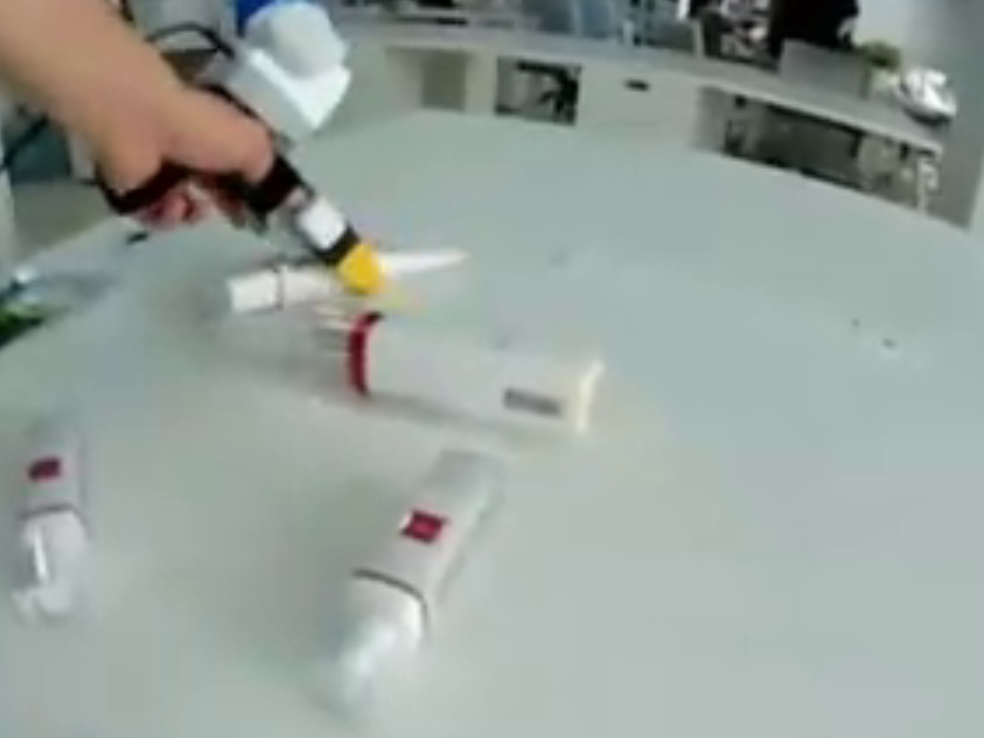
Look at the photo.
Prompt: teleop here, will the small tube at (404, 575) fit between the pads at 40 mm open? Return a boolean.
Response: true

